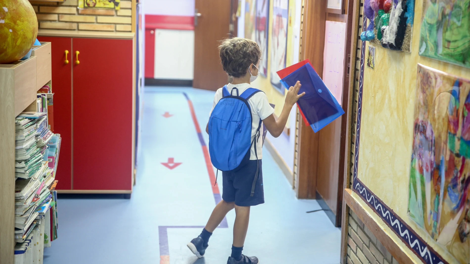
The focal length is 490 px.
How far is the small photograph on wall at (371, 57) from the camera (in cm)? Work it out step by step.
Endpoints: (371, 45), (370, 67)
Physical size ≈ 10.6 cm
Apparent size = √((371 − 370)² + (67 − 45)²) = 22 px
Distance from the camera = focal length × physical size ÷ apparent size = 490 × 10.6 ÷ 22 = 236.1 cm
